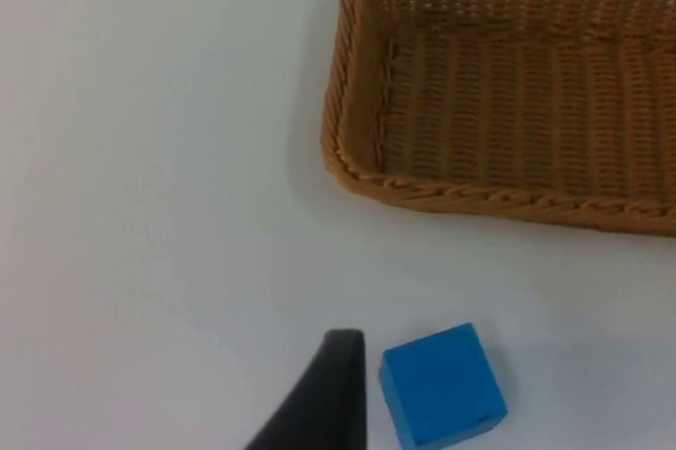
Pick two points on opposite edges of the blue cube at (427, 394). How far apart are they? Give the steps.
Real size: about 5.9 cm
Opposite edges: (388, 408), (493, 372)
Size in pixels = sqrt((493 - 388)^2 + (408 - 372)^2) = 111 px
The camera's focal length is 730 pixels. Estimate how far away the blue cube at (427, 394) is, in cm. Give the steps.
Depth = focal length * real size / size in pixels = 730 * 5.9 / 111 = 38.8 cm
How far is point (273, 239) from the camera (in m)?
0.45
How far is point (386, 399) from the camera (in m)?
0.39
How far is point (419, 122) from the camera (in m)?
0.48
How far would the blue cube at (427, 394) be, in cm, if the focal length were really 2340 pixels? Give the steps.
Depth = focal length * real size / size in pixels = 2340 * 5.9 / 111 = 124.4 cm
